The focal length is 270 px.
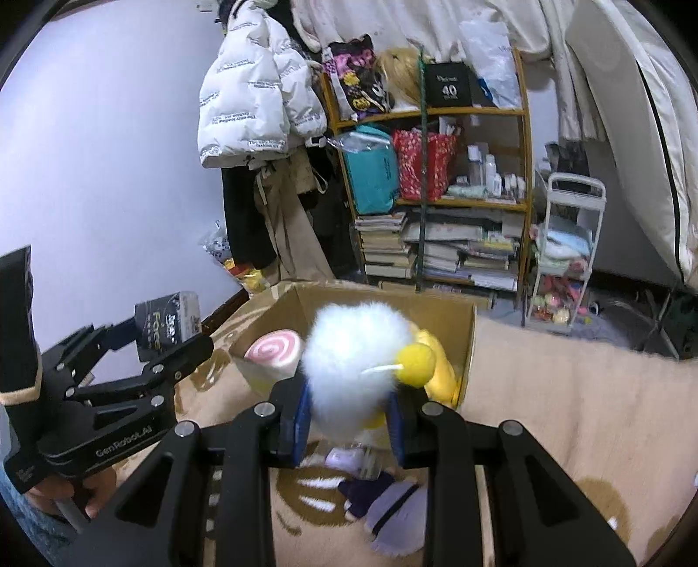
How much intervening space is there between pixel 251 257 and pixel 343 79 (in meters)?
0.78

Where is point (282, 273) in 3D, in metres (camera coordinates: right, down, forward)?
(-0.294, -0.072, 1.183)

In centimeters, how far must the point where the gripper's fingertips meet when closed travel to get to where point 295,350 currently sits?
14.6

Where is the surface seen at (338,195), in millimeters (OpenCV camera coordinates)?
(-42, -410, 1116)

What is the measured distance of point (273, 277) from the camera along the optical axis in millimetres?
1170

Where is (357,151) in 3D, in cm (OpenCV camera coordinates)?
(3.2, -46.1, 81.6)

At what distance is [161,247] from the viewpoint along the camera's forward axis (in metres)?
0.94

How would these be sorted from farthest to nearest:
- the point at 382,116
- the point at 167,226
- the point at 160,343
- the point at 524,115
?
1. the point at 167,226
2. the point at 382,116
3. the point at 524,115
4. the point at 160,343

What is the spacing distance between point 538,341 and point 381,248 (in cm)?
79.4

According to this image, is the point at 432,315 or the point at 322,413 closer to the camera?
the point at 322,413

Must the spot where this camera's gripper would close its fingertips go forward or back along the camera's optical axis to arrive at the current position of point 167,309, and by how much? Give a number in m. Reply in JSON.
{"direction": "forward", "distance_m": 0.020}

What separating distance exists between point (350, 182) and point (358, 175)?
9.6 cm

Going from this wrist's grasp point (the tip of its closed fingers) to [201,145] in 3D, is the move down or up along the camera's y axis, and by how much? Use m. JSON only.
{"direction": "up", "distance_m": 0.462}

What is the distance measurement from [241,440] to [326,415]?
0.04 meters

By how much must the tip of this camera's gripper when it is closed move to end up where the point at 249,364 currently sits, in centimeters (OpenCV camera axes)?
(-10.1, 3.9, 12.5)

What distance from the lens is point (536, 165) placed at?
0.73 metres

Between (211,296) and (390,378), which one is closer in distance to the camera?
(390,378)

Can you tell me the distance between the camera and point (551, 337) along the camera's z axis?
32.4 centimetres

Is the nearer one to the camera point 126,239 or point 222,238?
point 126,239

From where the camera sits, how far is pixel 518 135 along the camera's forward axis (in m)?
0.76

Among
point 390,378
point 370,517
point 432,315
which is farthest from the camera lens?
point 432,315

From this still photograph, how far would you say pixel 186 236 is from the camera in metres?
1.03

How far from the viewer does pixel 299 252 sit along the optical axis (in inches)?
45.28

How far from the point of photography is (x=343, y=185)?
1.08 m

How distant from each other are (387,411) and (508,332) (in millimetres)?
353

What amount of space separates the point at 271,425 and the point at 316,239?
1.06m

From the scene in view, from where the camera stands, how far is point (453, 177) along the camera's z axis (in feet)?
3.00
